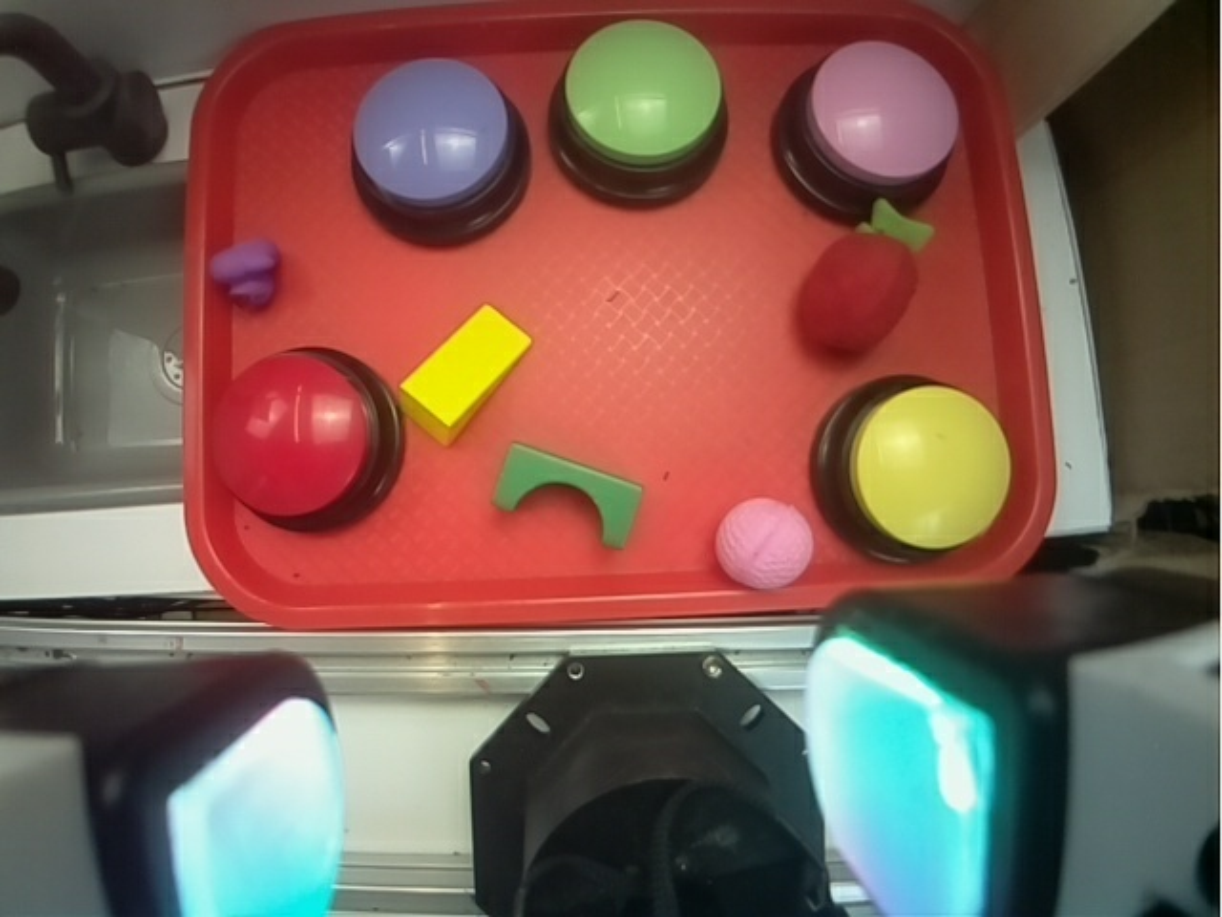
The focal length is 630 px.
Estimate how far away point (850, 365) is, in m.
0.299
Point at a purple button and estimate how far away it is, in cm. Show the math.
Location: (430, 134)
Edge pixels: (354, 133), (506, 133)
Apparent span = 506 − 354 = 152 px
Actual span ≈ 7.0 cm
Distance from the camera = focal length × actual span / apparent span = 630 × 7.0 / 152 = 29.0 cm
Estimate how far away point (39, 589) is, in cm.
30.2
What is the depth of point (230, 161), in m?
0.303
